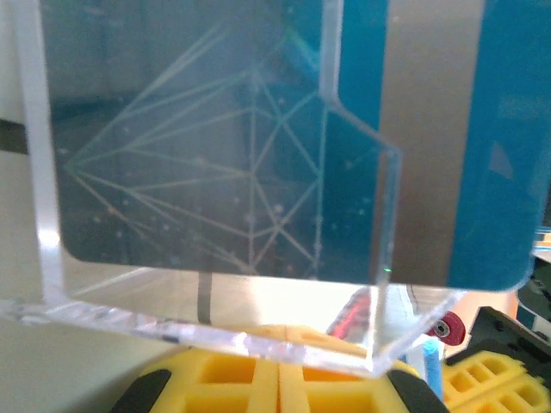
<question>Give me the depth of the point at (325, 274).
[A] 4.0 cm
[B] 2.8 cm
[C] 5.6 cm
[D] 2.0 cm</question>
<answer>[A] 4.0 cm</answer>
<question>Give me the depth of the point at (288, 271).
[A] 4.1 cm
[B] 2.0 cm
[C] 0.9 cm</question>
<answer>[A] 4.1 cm</answer>
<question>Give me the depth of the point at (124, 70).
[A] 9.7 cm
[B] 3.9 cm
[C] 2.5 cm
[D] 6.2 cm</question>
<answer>[B] 3.9 cm</answer>
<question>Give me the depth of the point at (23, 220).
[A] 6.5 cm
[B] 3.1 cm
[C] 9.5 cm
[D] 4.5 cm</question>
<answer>[D] 4.5 cm</answer>
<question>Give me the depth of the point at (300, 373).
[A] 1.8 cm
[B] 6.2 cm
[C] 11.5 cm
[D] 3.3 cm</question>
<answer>[B] 6.2 cm</answer>
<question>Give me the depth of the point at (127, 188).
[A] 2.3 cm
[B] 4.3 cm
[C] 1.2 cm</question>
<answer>[B] 4.3 cm</answer>
